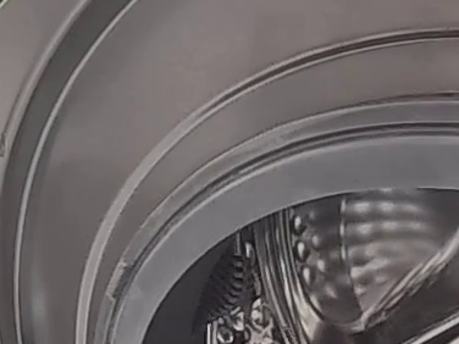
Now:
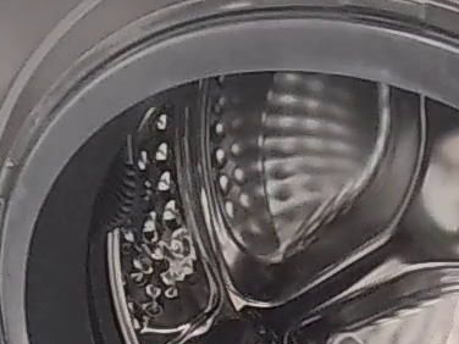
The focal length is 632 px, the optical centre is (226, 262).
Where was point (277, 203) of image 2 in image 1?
[357, 267]
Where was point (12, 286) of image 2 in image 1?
out of view
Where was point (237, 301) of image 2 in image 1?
out of view
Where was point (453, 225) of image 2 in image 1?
out of view
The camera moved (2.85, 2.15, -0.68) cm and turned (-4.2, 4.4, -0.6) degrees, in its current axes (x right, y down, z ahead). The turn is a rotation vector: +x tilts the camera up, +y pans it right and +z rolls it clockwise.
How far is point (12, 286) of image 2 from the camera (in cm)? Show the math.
Same point in image 1: out of view, so can't triangulate
Depth by eye ≈ 27.6 cm
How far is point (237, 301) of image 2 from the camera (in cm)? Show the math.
Same point in image 1: out of view, so can't triangulate
Depth by eye ≈ 60.3 cm
